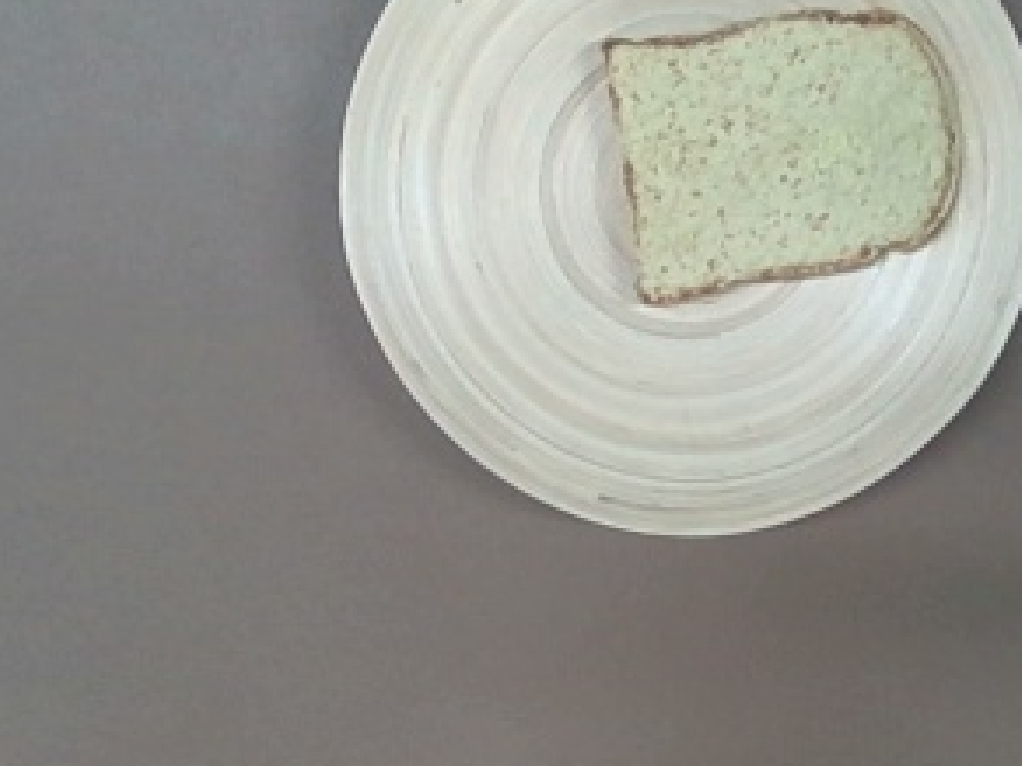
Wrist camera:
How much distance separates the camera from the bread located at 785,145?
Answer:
589 mm.
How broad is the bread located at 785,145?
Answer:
144 mm.
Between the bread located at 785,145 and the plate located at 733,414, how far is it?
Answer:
124 mm.
